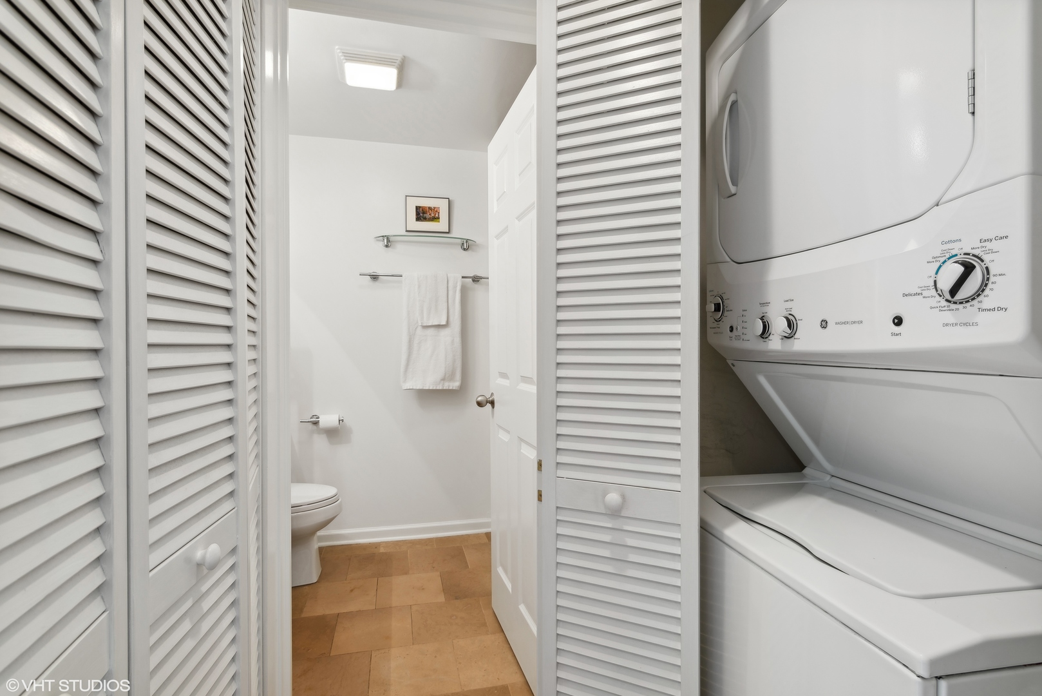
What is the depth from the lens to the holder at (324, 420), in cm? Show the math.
Opposite edges: (299, 420), (344, 421)
Actual size across the line of sight ≈ 25.9 cm
Size in the image = √((344 - 299)² + (421 - 420)²) = 45 px
Focal length ≈ 490 px
Depth = focal length × actual size / size in the image = 490 × 25.9 / 45 = 282.0 cm
